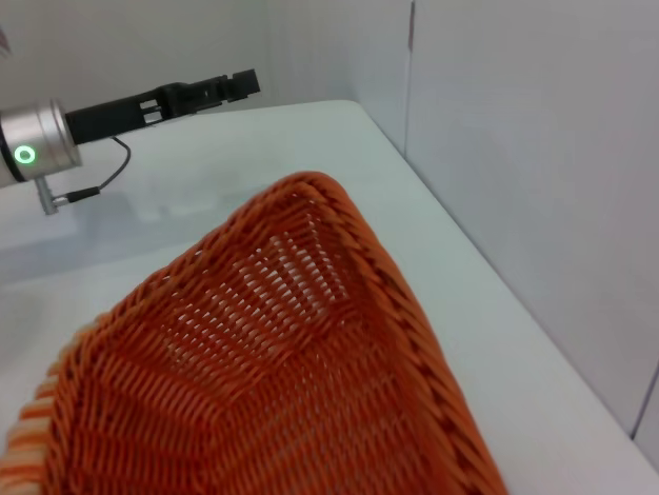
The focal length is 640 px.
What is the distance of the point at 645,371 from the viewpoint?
1.257 feet

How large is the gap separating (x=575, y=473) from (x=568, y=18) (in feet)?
0.890

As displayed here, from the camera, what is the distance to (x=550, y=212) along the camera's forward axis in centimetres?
44.2

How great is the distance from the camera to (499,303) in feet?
1.678

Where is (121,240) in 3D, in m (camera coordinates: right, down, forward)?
(-0.193, -0.006, 0.596)

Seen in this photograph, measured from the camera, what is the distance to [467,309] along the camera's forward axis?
1.667 ft

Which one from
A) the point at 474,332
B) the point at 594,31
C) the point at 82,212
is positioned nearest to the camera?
the point at 594,31

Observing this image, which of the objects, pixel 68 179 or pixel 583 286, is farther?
pixel 68 179

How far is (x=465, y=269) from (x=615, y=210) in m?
0.182

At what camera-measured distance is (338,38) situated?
0.821m

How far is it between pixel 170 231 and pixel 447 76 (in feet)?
0.954

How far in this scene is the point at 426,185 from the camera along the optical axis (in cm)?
65.0

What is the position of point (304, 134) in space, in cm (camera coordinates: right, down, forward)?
(-3.0, -13.8, 77.8)

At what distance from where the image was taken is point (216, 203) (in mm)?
647

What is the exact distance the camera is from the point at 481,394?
0.439 metres

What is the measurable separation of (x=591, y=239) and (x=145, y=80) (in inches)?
35.46

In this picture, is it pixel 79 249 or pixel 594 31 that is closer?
pixel 594 31

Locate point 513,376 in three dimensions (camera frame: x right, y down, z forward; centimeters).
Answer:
(13.0, 9.1, 45.1)

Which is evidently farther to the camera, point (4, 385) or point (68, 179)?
point (68, 179)

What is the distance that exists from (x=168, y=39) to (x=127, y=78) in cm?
9.6

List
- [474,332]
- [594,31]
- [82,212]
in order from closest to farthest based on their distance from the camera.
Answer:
[594,31] → [474,332] → [82,212]

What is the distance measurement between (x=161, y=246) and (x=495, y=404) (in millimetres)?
326

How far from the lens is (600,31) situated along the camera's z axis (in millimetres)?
353
